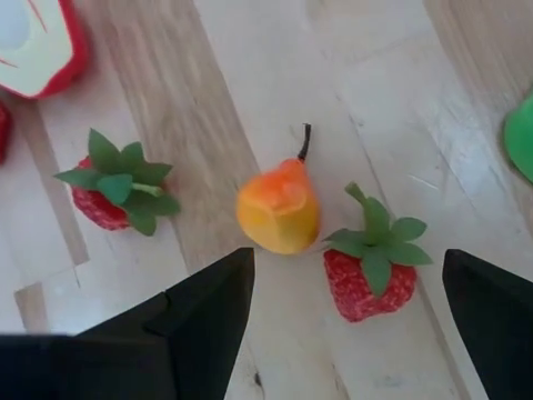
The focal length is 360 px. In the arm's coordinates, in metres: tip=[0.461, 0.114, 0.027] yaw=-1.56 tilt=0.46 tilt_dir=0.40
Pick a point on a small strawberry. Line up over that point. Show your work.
Small strawberry: pixel (373, 257)
Going straight down, the gripper lands at: (353, 260)
Gap right in the image ≈ 0.006 m
Gap up in the image ≈ 0.002 m
Image right, in the arm's axes = (cos(yaw), sin(yaw)) = (cos(-1.56), sin(-1.56)) = (0.011, -1.000)
Image up, in the arm's axes = (-sin(yaw), cos(yaw)) = (1.000, 0.011)
Move = gap right · image right + gap up · image up = 0.006 · (0.011, -1.000) + 0.002 · (1.000, 0.011) = (0.002, -0.006) m
New position = tip + move = (0.461, 0.114) + (0.002, -0.006) = (0.463, 0.108) m
Distance to move = √(0.002² + (-0.006)²) = 0.006 m
Already lined up (within 0.02 m)? 0.006 < 0.02, so yes
